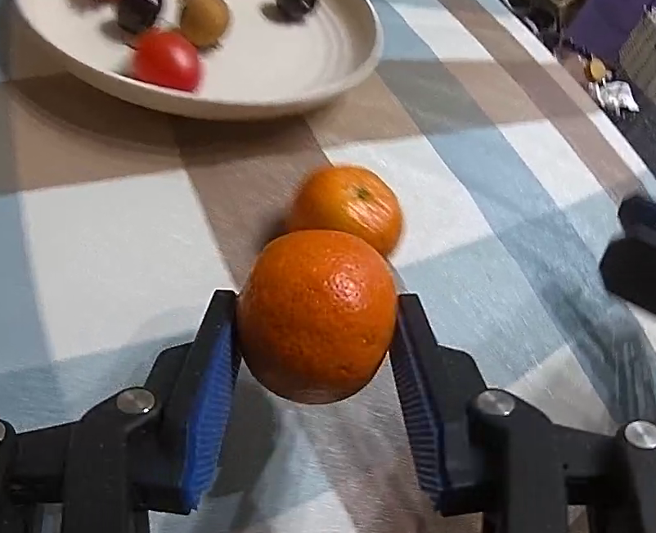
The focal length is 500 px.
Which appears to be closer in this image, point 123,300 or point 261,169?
point 123,300

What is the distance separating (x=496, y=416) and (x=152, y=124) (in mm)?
175

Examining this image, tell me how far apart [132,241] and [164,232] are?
0.040 feet

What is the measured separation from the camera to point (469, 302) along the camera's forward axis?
0.21 meters

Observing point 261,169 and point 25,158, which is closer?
point 25,158

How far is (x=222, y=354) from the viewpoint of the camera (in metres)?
0.11

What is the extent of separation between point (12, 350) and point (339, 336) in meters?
0.10

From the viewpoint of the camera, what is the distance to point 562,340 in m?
0.22

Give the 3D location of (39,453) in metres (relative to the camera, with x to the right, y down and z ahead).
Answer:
(-0.050, 0.035, 0.074)

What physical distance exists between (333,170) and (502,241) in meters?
0.11

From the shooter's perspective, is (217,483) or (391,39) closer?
(217,483)

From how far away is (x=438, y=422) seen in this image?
8.9cm

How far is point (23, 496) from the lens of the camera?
0.228 ft

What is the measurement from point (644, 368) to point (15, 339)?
282mm

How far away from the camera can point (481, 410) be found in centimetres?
8.6

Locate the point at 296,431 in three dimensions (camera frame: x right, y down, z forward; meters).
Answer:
(-0.010, 0.053, 0.154)

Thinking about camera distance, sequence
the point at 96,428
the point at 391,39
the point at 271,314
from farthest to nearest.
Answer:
the point at 391,39 > the point at 271,314 > the point at 96,428

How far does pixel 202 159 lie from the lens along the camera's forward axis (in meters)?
0.20

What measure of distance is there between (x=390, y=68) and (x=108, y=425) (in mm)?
265

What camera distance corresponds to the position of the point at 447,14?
368 millimetres

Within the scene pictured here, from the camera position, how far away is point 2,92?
174mm

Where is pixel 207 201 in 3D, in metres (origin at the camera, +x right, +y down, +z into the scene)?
(-0.046, -0.024, 0.187)

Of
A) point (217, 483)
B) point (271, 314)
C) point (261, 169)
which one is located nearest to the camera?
point (271, 314)
